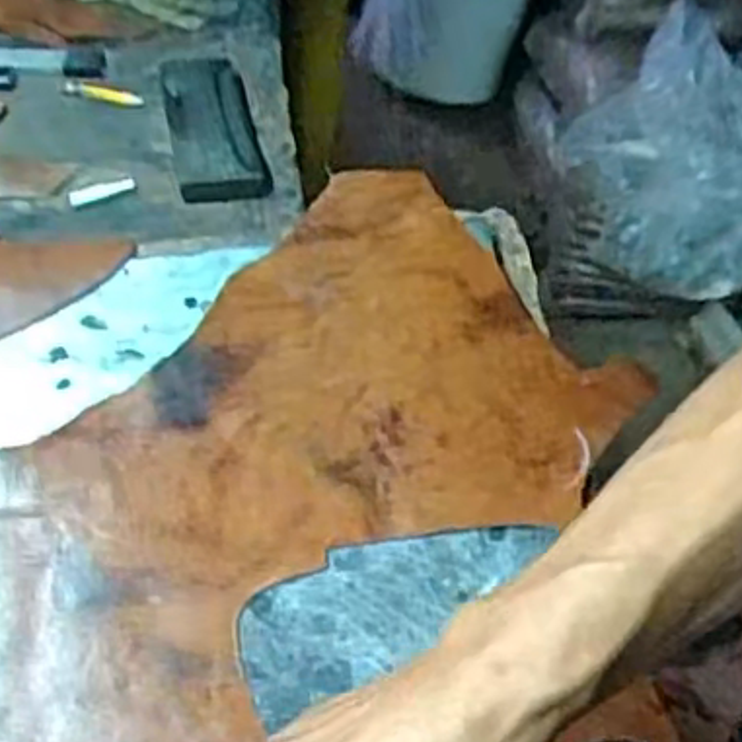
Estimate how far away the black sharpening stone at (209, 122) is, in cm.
73.8
